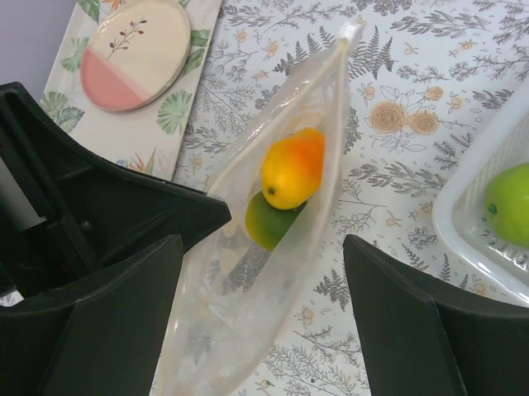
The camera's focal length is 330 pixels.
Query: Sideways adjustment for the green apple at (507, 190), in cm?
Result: Around 21.1 centimeters right.
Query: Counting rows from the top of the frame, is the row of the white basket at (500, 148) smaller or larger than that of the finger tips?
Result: The row number is smaller for the white basket at (500, 148).
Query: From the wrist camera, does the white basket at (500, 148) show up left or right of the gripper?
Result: Right, judging by the image.
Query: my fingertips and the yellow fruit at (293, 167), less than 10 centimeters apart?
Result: no
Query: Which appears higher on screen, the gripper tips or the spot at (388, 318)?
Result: The gripper tips are higher in the picture.
